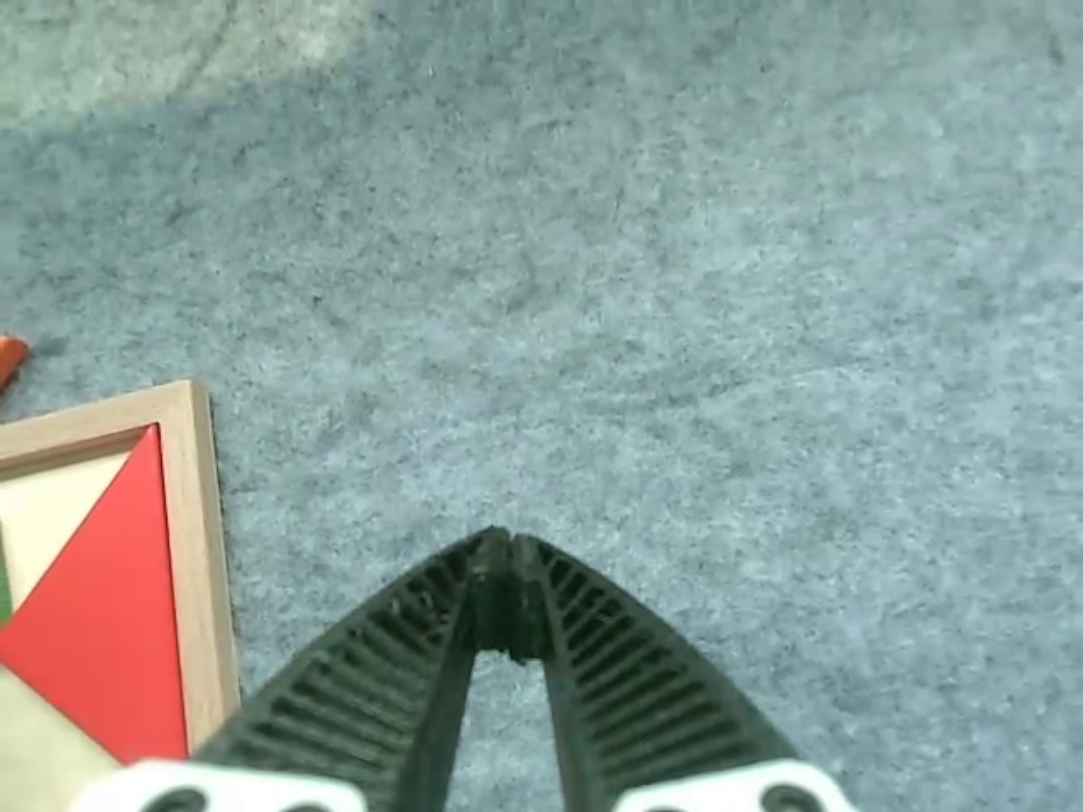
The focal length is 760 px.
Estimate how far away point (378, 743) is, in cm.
8.1
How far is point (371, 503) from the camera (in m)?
0.20
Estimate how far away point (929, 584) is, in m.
0.18
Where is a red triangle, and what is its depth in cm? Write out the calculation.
Position in the image: (92, 638)
Opposite edges: (23, 605), (171, 591)
Size in the image = sqrt((171 - 23)^2 + (605 - 591)^2) = 149 px
True size ≈ 3.9 cm
Distance = focal length * true size / size in the image = 760 * 3.9 / 149 = 19.9 cm
